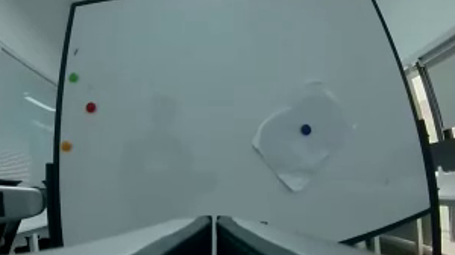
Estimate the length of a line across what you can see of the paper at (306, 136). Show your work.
Physical span ≈ 20.6 cm
Endpoints: (279, 109), (329, 159)
Span in the image = √((329 − 279)² + (159 − 109)²) = 71 px
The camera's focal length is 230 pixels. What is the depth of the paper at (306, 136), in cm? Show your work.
Depth = focal length × physical span / span in the image = 230 × 20.6 / 71 = 66.7 cm
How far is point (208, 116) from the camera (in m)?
0.640
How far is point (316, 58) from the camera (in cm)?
70.2
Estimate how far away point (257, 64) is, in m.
0.688
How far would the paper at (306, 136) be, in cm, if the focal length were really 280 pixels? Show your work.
Depth = focal length × physical span / span in the image = 280 × 20.6 / 71 = 81.2 cm
